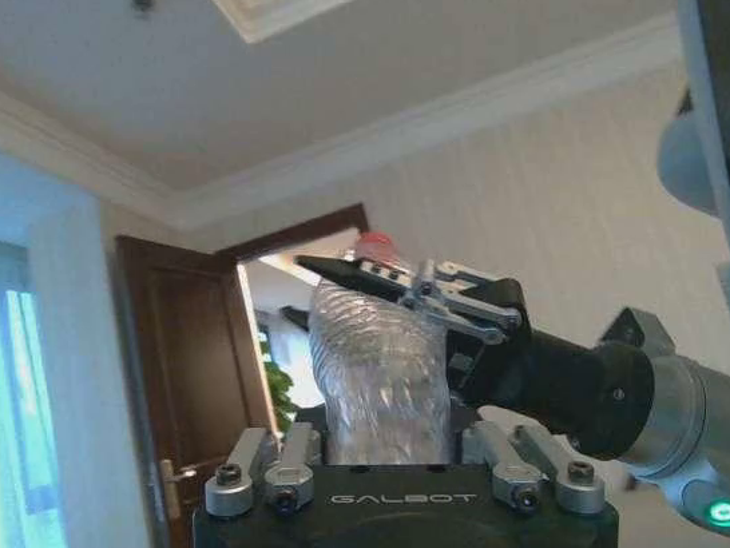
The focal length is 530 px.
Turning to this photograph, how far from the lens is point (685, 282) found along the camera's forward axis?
220.6cm

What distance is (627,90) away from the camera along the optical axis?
2.432 m

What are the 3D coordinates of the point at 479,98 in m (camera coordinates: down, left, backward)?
(-0.838, -0.543, -2.545)

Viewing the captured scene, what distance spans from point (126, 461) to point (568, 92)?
2.490 m

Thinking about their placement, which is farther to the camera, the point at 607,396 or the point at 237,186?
the point at 237,186

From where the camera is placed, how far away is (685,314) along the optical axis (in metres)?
2.190

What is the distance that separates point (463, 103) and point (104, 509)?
235.2 centimetres

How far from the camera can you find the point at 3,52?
1.702 metres

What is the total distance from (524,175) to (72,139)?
1.983m

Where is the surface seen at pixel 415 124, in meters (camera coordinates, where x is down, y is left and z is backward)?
(-0.728, -0.243, -2.606)

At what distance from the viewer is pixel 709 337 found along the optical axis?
214.3cm

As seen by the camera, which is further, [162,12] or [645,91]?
[645,91]

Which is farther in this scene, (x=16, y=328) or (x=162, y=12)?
(x=16, y=328)

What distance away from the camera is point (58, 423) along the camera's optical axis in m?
2.089

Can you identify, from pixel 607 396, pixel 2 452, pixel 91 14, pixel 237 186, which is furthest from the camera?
pixel 237 186

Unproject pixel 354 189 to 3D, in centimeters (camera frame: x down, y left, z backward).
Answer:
(-42.8, 5.3, -268.0)

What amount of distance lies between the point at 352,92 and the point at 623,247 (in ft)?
4.503

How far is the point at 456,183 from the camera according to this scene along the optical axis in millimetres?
2536

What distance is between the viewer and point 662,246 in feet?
7.416

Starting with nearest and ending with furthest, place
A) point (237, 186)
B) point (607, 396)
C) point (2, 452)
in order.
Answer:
1. point (607, 396)
2. point (2, 452)
3. point (237, 186)

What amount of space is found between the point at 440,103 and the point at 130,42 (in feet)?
4.568

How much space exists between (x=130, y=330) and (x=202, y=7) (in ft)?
4.007

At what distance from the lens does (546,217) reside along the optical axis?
2401 millimetres
